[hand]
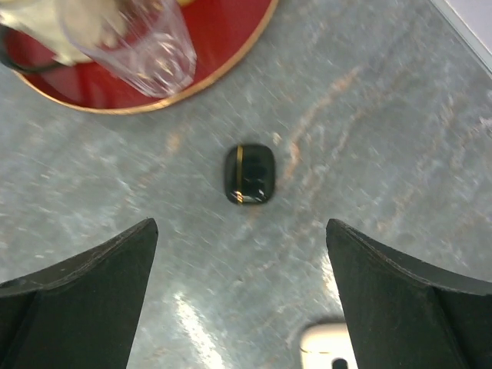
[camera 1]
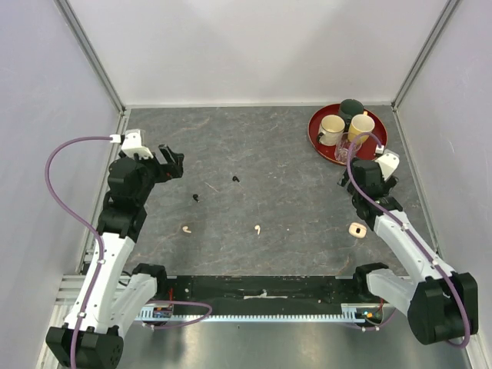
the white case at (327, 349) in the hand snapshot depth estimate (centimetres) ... 22.2
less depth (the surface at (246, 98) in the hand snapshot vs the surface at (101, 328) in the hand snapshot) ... surface at (101, 328) in the hand snapshot
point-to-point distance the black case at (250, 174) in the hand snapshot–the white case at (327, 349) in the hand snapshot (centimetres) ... 14.5
